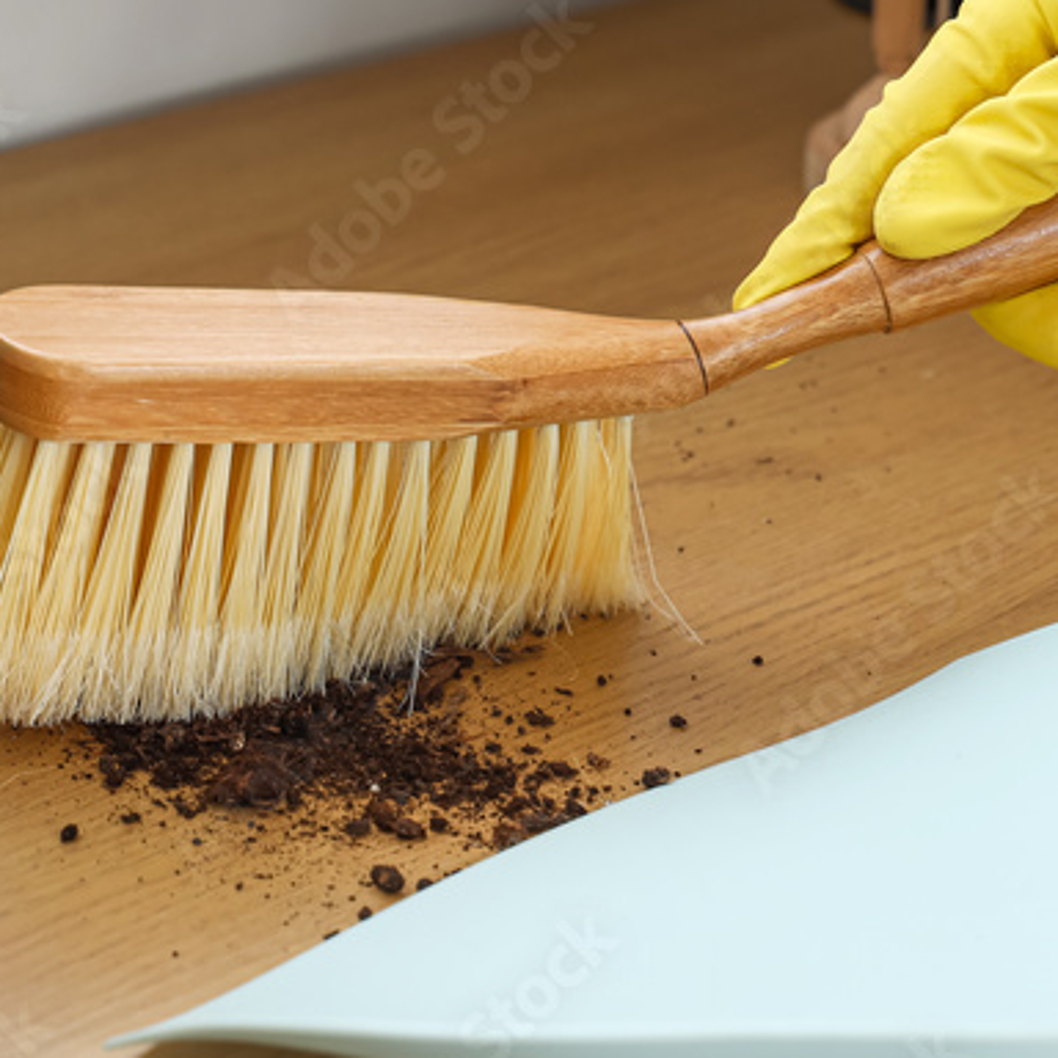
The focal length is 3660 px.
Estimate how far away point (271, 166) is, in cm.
96.0
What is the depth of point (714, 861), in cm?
64.4
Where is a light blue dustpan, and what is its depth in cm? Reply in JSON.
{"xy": [1048, 929], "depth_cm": 61.3}
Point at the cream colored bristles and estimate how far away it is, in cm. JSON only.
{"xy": [257, 568], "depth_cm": 72.2}
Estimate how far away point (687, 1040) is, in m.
0.594
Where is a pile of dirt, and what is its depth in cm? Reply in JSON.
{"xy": [367, 761], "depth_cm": 72.1}
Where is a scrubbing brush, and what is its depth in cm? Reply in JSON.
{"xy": [403, 444], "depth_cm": 73.0}
